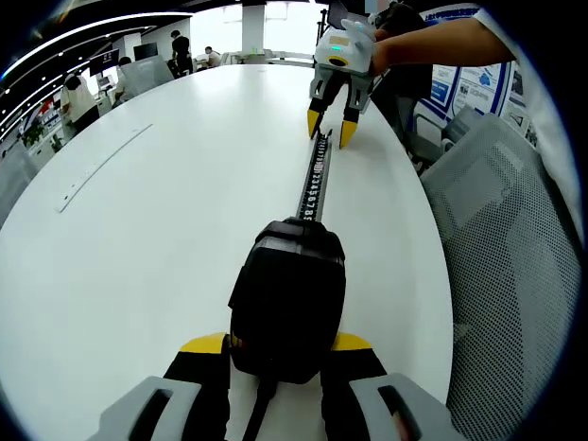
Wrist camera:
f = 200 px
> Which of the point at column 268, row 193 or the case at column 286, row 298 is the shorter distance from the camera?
Looks like the case at column 286, row 298.
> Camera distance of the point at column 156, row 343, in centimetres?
Looks like 10.6 centimetres.
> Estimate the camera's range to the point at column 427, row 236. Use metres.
It's about 0.210 metres away.
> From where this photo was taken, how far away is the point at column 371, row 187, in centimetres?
Estimated at 25.2 centimetres.
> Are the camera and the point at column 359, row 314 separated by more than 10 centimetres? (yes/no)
yes
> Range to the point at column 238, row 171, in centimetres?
Depth: 24.2 centimetres.
